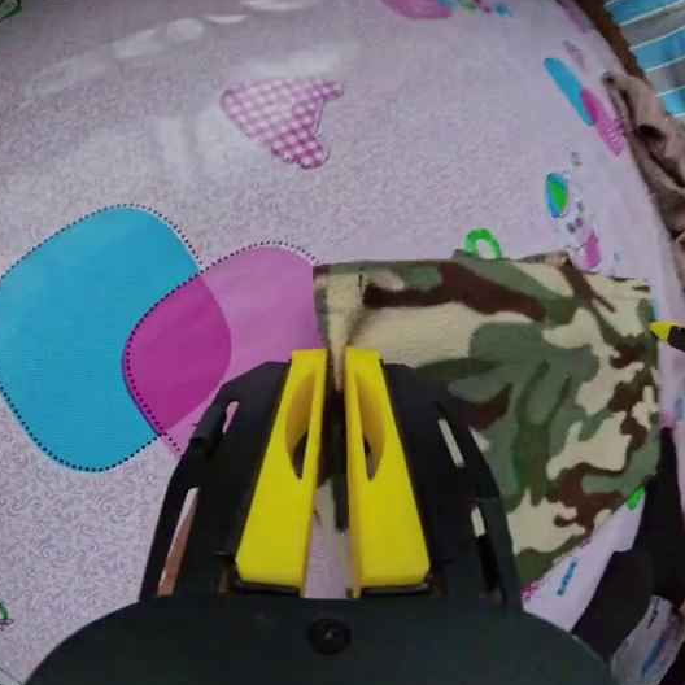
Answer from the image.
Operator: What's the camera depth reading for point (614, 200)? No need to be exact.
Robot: 44 cm
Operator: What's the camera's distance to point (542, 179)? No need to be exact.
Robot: 35 cm
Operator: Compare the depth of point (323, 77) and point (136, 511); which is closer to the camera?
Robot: Point (136, 511)
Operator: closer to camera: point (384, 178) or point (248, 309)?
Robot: Point (248, 309)
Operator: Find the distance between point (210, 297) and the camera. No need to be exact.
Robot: 20 cm
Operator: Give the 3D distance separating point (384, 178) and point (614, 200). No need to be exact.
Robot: 43 cm
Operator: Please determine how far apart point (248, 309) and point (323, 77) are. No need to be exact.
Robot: 20 cm
